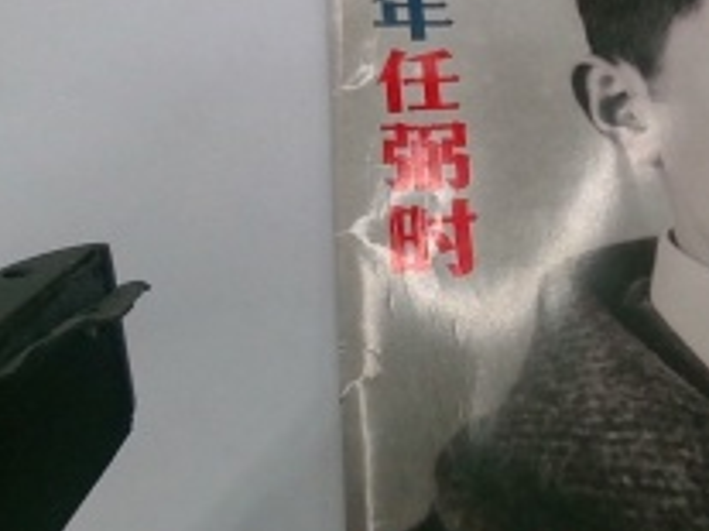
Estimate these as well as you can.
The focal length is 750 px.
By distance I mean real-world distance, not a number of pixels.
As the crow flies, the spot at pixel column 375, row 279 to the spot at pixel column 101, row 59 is 8.8 centimeters.
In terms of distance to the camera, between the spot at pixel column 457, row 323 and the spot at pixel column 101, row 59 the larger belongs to the spot at pixel column 101, row 59.
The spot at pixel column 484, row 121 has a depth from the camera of 16.5 centimeters.
